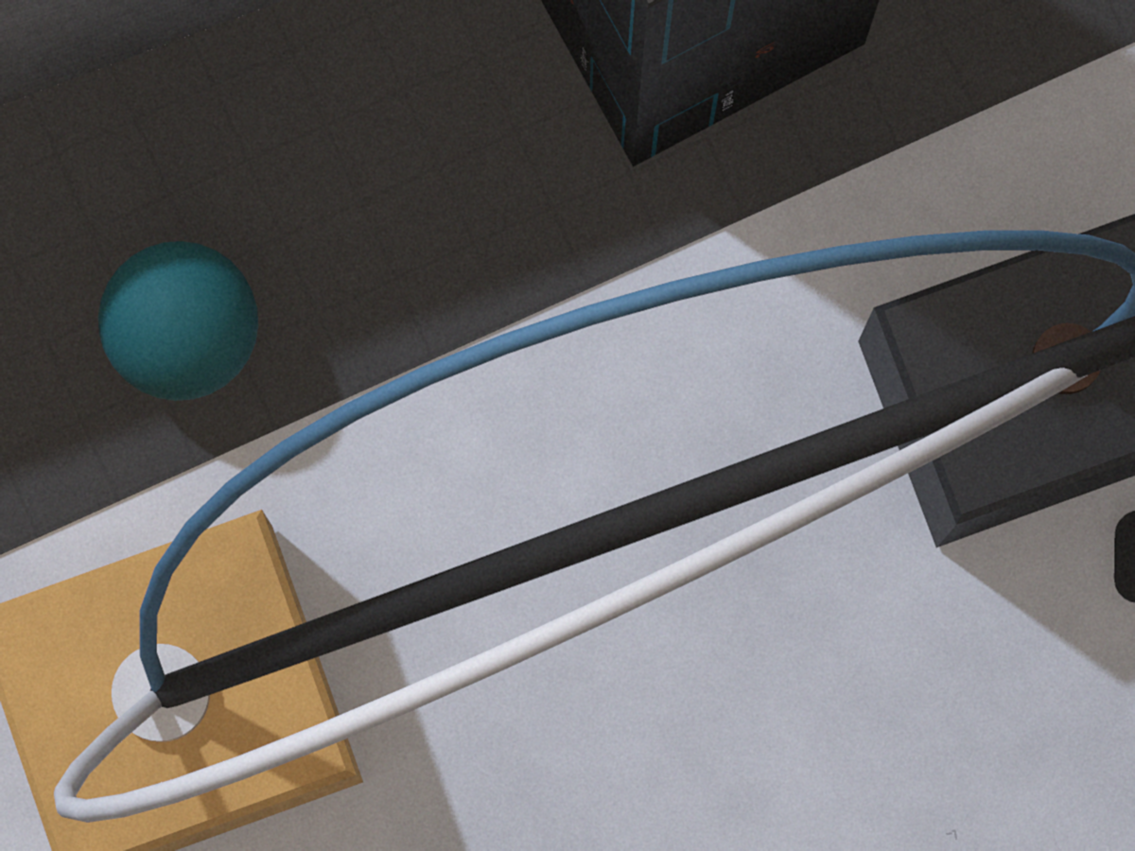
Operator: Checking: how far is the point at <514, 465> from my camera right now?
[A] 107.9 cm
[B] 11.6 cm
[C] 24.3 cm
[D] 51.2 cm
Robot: [A] 107.9 cm
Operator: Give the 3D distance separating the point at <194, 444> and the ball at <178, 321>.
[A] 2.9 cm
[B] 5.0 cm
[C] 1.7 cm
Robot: [B] 5.0 cm
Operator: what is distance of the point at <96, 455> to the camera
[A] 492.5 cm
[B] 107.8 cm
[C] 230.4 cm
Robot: [B] 107.8 cm
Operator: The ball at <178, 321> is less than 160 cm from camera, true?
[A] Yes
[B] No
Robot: [A] Yes
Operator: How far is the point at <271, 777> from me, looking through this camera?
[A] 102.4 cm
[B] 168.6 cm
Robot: [A] 102.4 cm
